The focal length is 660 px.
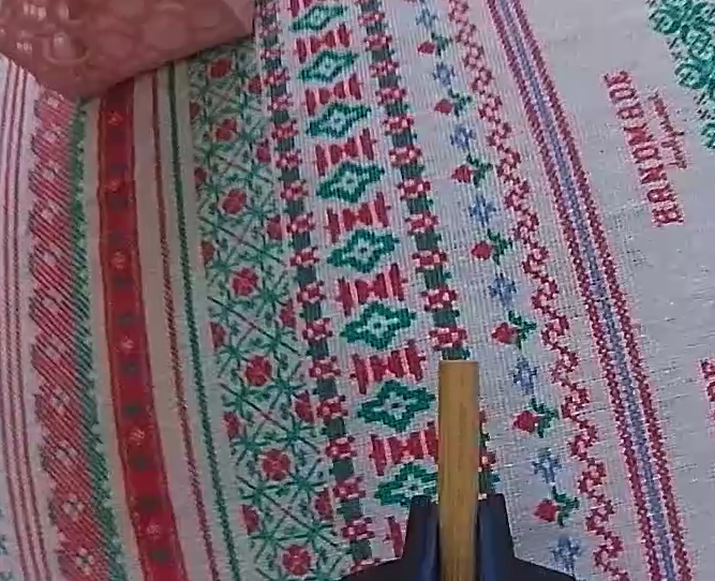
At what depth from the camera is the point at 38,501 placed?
0.551 feet

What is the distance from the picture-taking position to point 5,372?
0.182m

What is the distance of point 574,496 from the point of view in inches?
4.92

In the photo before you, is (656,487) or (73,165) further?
(73,165)

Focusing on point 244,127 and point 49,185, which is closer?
point 244,127

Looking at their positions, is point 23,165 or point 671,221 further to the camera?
point 23,165

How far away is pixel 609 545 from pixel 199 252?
0.120 m

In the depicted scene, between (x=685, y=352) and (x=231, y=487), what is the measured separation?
0.351 feet

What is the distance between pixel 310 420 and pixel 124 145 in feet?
0.333

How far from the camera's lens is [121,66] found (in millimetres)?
183

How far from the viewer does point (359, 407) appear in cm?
14.3

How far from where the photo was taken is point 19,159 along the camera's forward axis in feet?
0.665

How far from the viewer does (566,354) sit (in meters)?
0.133

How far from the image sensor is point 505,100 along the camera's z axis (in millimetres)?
152

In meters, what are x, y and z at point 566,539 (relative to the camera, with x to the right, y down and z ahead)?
(0.042, 0.051, 0.123)

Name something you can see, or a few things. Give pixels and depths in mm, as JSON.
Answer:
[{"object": "tabletop", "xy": [685, 100], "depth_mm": 138}]

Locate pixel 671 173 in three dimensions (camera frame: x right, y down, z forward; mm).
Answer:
(69, -28, 135)
